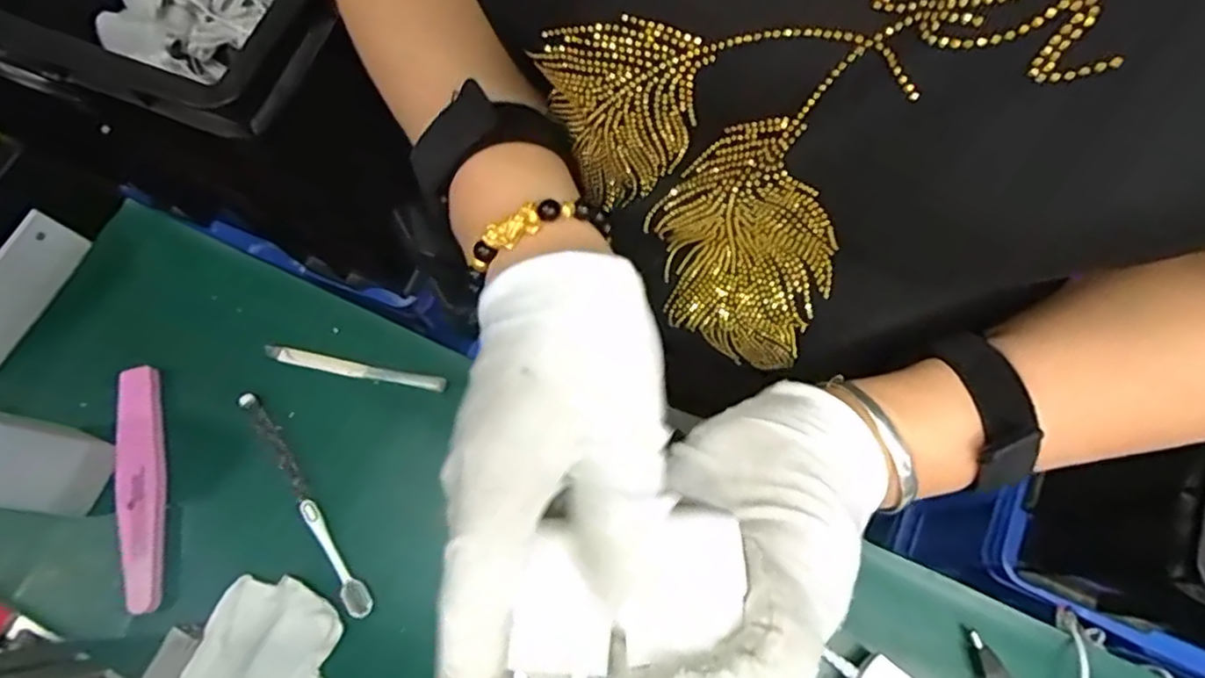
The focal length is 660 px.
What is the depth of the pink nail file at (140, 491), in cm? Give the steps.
Edges: (140, 366), (140, 615)
Physical size parallel to the image plane: about 17.9 cm
Size in pixels = 615 - 366 = 249 px
Distance from the camera = focal length * physical size / size in pixels = 660 * 17.9 / 249 = 47.4 cm
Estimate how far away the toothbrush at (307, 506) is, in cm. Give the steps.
Edges: (248, 391), (365, 618)
Physical size parallel to the image plane: about 18.3 cm
Size in pixels = sqrt((365 - 248)^2 + (618 - 391)^2) = 255 px
Distance from the camera = focal length * physical size / size in pixels = 660 * 18.3 / 255 = 47.4 cm
